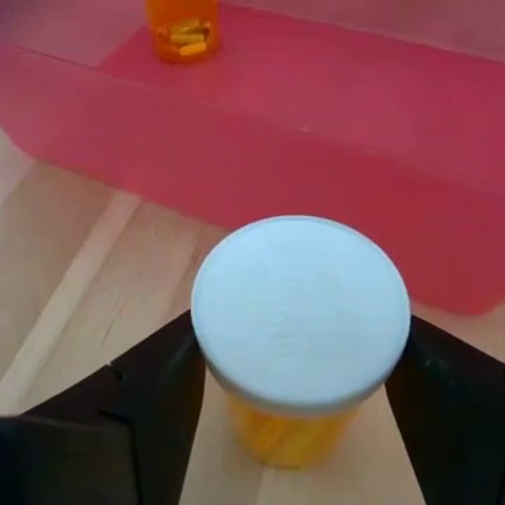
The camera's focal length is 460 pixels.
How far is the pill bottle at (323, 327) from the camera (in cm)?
9.9
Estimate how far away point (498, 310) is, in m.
0.170
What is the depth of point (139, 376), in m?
0.072
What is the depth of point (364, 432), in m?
0.146
